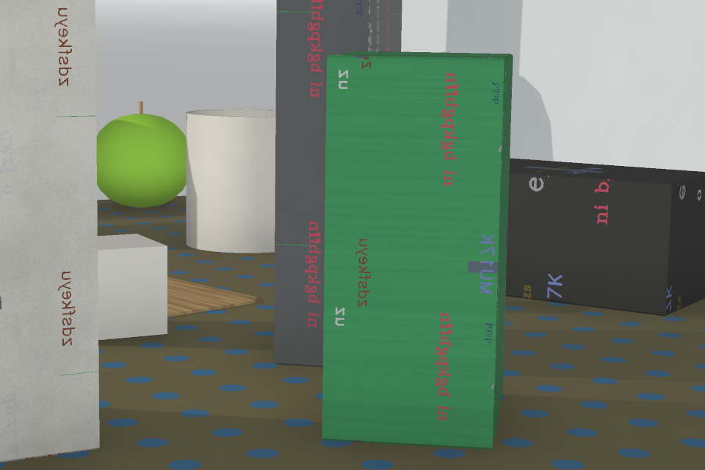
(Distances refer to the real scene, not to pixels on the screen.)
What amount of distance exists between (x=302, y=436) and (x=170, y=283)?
0.318 meters

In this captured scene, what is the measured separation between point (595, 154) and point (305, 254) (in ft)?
1.400

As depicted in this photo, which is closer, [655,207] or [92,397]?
[92,397]

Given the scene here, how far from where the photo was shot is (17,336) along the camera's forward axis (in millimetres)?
502

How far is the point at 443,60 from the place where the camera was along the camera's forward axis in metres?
0.512

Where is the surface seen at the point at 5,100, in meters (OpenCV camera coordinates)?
(-0.116, -0.045, 0.489)

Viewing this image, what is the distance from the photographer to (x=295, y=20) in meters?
0.632

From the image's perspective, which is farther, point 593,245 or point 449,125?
point 593,245

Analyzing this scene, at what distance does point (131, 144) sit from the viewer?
3.772 feet

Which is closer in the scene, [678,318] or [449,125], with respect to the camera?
[449,125]

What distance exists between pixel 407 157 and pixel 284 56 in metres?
0.136

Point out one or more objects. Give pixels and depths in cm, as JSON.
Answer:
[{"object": "mug", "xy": [230, 180], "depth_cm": 96.0}]

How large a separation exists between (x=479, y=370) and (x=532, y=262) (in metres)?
0.298

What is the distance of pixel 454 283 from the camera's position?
20.58 inches

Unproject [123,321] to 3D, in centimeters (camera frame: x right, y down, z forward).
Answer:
(-10.9, 4.1, 69.8)

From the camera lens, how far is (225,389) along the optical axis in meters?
0.610

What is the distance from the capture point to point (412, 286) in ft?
1.722

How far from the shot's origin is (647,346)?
70.5 centimetres
